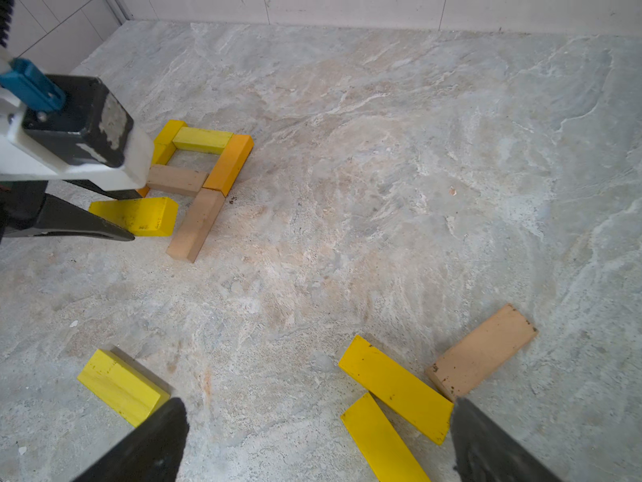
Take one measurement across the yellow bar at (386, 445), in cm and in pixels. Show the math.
Actual size ≈ 2.9 cm
Edges: (366, 459), (399, 436)
Apparent size = √((399 − 366)² + (459 − 436)²) = 40 px
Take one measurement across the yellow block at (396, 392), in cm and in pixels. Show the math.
Actual size ≈ 3.0 cm
Edges: (387, 405), (410, 373)
Apparent size = √((410 − 387)² + (405 − 373)²) = 39 px
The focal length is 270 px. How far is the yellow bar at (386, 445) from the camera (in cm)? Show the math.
Depth = focal length × actual size ÷ apparent size = 270 × 2.9 ÷ 40 = 19.6 cm
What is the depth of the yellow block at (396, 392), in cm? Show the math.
Depth = focal length × actual size ÷ apparent size = 270 × 3.0 ÷ 39 = 20.8 cm
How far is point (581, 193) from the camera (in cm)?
27.9
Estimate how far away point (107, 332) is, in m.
0.293
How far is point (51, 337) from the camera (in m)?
0.302
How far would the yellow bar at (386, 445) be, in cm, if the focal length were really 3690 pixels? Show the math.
Depth = focal length × actual size ÷ apparent size = 3690 × 2.9 ÷ 40 = 267.5 cm
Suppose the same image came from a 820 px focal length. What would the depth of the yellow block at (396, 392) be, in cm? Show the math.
Depth = focal length × actual size ÷ apparent size = 820 × 3.0 ÷ 39 = 63.1 cm
